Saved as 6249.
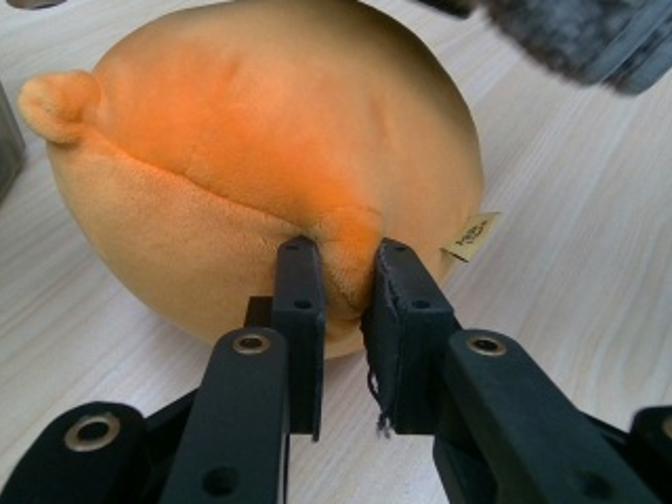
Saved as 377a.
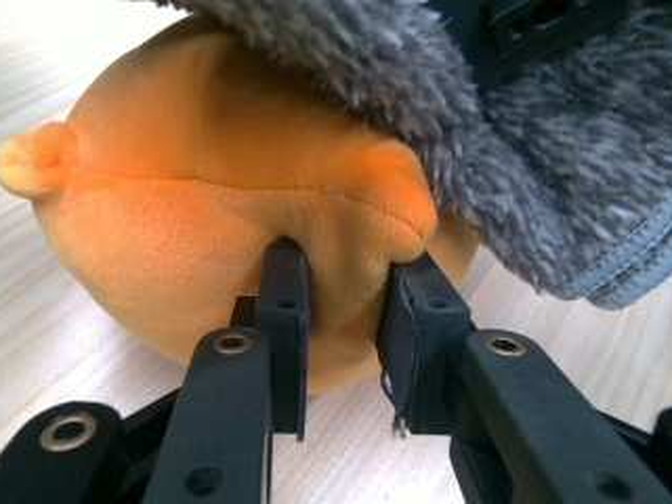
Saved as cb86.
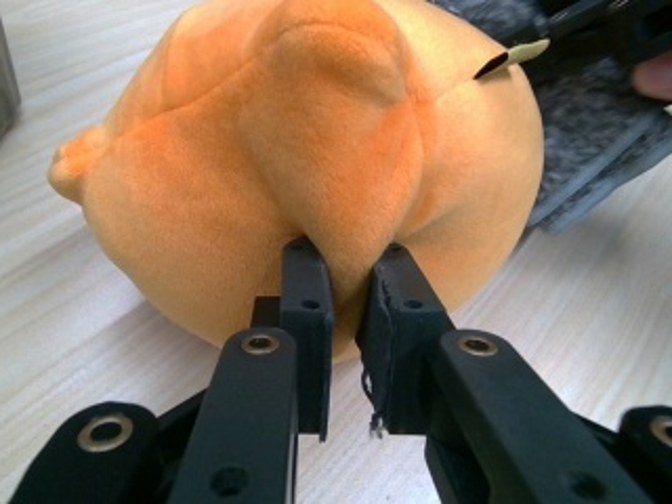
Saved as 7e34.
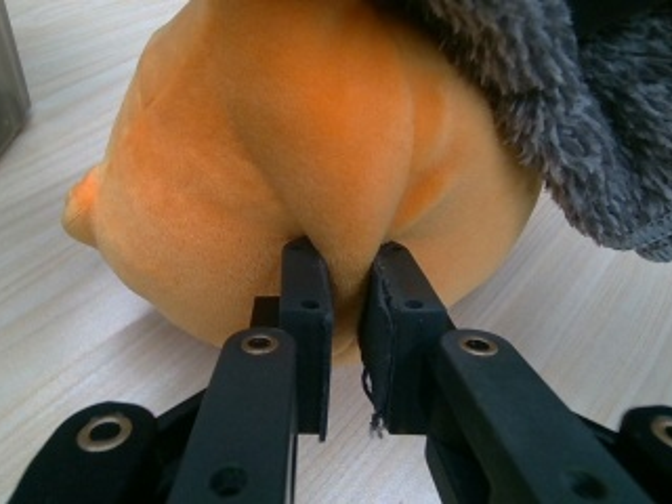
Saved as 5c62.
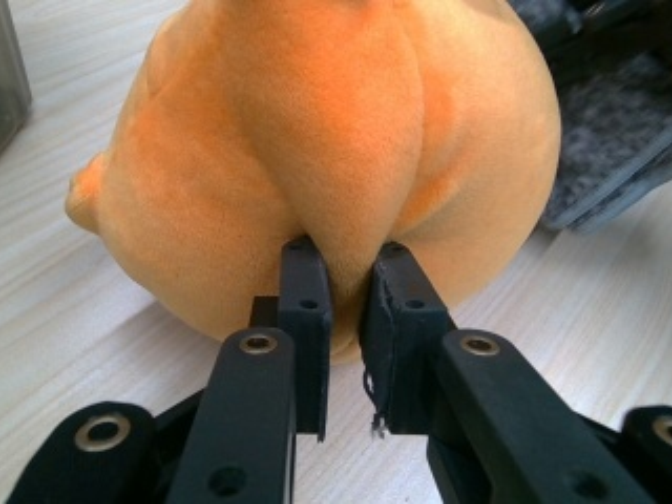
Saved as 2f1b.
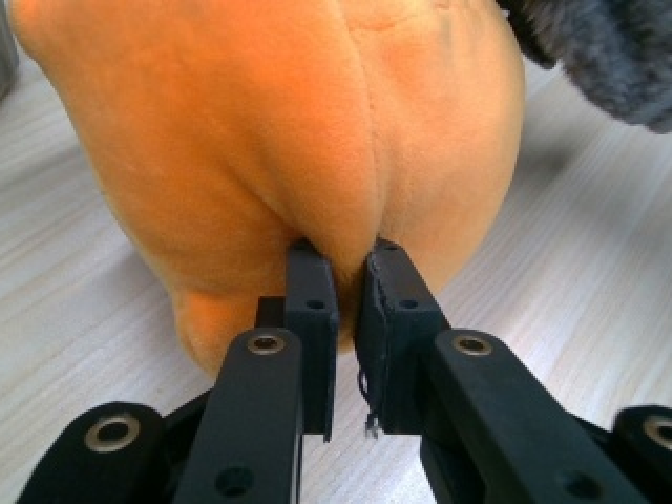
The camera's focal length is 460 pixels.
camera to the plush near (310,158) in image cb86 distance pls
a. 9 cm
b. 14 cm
a
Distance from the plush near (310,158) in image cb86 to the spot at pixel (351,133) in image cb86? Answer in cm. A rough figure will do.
1 cm
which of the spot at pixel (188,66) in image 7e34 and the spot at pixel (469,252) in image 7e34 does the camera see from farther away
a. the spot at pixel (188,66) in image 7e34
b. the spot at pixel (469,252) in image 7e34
b
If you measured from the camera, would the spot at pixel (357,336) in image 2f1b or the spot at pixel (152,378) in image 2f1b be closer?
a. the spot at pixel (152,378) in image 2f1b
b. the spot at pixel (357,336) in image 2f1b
b
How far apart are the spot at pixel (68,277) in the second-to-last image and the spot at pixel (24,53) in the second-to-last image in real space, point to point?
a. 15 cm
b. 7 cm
a
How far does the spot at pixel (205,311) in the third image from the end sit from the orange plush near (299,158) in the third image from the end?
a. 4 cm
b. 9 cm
a
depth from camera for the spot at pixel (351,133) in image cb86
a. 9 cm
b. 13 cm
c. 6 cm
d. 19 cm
a
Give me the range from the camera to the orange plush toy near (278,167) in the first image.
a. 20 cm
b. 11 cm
b
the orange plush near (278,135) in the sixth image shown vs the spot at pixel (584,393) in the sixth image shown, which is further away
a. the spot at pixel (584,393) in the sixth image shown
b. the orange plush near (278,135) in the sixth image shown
a
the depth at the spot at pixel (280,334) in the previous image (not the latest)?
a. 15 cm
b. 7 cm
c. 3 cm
b
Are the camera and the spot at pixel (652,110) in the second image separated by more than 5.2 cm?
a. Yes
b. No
a
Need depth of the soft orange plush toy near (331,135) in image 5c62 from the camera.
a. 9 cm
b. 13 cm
a
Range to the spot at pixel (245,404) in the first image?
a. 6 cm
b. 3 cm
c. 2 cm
a
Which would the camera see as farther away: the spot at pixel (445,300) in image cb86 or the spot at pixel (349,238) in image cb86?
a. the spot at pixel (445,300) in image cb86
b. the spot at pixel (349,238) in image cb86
a
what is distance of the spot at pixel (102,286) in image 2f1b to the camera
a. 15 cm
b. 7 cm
a
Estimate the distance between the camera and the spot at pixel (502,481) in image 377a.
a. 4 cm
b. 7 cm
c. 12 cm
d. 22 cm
b
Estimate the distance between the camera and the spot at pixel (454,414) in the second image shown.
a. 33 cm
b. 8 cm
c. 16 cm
b
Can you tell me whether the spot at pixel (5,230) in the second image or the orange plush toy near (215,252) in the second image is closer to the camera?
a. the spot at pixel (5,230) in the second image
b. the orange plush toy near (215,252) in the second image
b
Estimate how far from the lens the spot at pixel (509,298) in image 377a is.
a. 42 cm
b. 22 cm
b
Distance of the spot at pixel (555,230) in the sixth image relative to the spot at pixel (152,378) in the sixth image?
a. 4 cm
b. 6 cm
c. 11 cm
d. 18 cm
d
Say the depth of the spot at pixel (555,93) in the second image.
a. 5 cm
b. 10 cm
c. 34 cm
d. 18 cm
b
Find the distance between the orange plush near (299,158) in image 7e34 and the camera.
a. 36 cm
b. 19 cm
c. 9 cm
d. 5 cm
c
